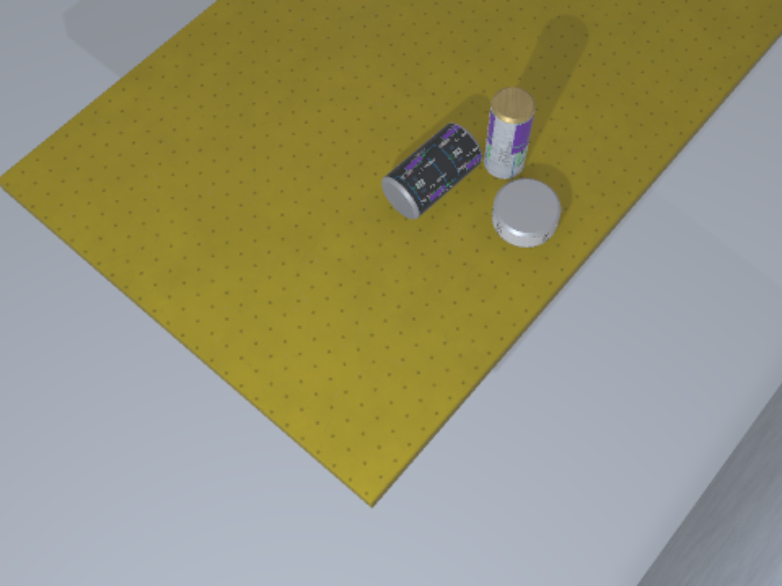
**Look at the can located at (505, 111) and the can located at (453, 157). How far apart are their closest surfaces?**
0.6 cm

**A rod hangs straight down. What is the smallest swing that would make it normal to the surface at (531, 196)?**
0°

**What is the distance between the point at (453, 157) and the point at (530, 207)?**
11.4 cm

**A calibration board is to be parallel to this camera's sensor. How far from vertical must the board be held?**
66°

